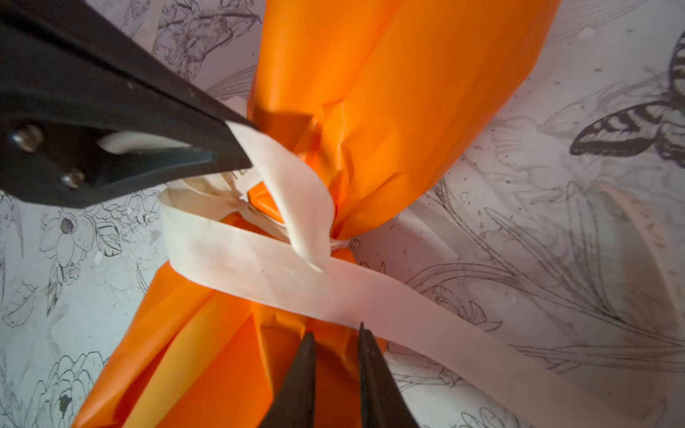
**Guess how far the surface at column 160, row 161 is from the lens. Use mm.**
94 mm

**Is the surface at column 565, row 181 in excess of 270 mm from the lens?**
nope

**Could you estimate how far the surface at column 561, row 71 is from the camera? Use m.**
0.137 m

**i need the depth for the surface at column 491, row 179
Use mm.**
138 mm

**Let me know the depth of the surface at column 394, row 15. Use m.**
0.077 m

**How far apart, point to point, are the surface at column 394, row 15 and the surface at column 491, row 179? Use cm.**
10.2 cm

